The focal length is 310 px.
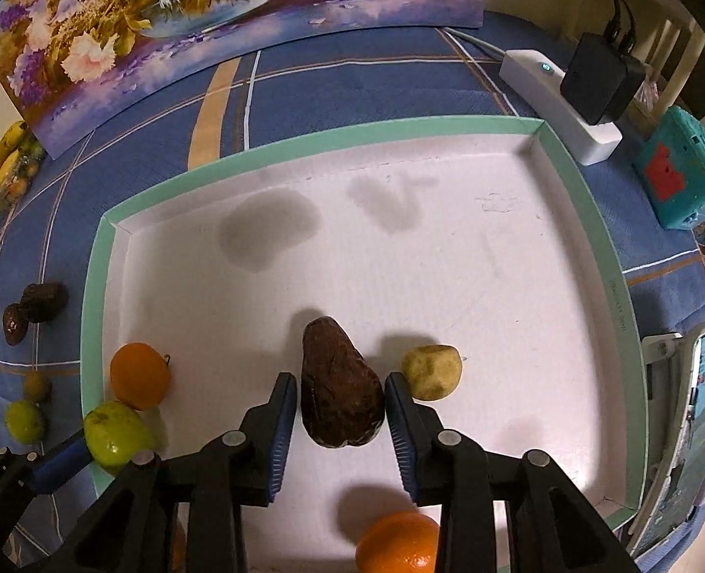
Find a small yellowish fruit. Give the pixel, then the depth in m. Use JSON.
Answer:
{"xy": [432, 372], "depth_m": 0.111}

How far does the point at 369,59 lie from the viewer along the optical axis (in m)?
0.21

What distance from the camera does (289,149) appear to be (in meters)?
0.15

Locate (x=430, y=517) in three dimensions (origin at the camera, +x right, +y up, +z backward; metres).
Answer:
(0.038, -0.105, -0.108)

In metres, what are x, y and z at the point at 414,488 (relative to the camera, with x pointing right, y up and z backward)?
(0.016, -0.051, -0.064)

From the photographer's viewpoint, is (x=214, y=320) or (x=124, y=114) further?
(x=124, y=114)

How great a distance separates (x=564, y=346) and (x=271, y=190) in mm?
181

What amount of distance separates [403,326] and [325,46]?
0.26 m

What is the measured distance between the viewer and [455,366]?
113mm

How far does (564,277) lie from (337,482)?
0.15 m

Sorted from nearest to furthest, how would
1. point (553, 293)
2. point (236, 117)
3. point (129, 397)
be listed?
point (129, 397)
point (553, 293)
point (236, 117)

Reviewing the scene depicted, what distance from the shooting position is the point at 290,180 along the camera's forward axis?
0.17m

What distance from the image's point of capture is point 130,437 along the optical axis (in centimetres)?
9.9

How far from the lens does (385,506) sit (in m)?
0.11

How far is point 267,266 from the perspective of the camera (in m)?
0.15

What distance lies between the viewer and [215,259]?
0.16 m

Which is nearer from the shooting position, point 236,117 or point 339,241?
point 339,241

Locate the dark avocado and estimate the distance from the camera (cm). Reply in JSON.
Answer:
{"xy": [341, 389], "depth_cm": 10.5}

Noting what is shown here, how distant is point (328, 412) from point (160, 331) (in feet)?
0.37
